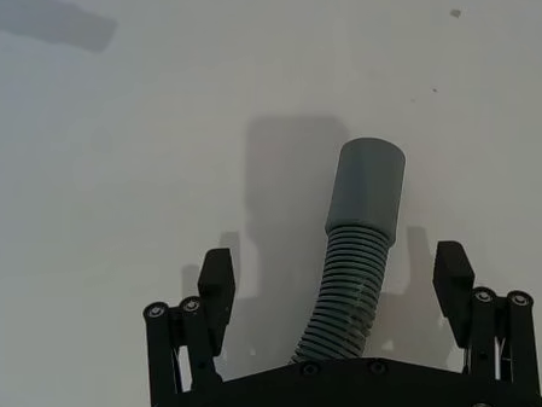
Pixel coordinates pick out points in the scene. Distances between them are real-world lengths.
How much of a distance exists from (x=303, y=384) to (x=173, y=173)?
125 mm

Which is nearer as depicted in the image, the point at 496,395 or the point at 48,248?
the point at 496,395

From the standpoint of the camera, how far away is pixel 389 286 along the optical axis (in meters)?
0.176

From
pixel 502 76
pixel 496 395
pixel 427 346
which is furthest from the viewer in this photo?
pixel 502 76

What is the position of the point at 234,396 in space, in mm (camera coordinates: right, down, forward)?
(-8, 43, 108)

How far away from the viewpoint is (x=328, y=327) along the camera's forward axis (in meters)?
0.154

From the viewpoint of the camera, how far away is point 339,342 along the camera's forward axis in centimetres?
15.1

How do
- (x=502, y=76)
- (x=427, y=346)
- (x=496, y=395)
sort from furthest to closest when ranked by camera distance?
1. (x=502, y=76)
2. (x=427, y=346)
3. (x=496, y=395)

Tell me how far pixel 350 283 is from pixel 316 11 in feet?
0.471

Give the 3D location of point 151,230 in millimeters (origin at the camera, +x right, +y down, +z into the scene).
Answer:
(-48, 11, 200)

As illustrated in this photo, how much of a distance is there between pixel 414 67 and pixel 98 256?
0.159 metres

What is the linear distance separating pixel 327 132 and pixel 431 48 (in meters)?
0.065

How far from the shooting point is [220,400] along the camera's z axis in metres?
0.108

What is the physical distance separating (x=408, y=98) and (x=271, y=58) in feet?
0.222

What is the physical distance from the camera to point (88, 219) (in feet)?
0.675

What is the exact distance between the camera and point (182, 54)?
233 mm

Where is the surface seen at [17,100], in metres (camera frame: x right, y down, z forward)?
(-0.121, -0.049, 0.237)

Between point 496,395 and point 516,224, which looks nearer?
point 496,395

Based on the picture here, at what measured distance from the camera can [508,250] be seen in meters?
0.173

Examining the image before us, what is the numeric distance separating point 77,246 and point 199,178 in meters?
0.056

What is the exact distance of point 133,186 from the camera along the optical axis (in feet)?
0.686

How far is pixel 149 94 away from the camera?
0.227 meters

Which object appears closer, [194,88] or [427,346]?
[427,346]
